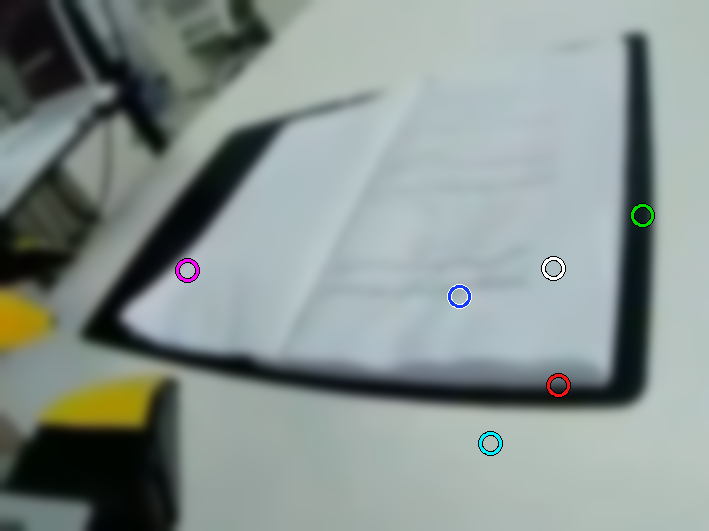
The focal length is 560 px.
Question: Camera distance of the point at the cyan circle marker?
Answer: 0.230 metres

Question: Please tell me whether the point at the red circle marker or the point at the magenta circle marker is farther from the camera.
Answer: the point at the magenta circle marker

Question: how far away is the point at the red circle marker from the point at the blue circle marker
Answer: 0.073 metres

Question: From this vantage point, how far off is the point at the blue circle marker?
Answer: 0.280 metres

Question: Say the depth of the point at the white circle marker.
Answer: 0.258 metres

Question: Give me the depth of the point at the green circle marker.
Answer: 0.262 metres

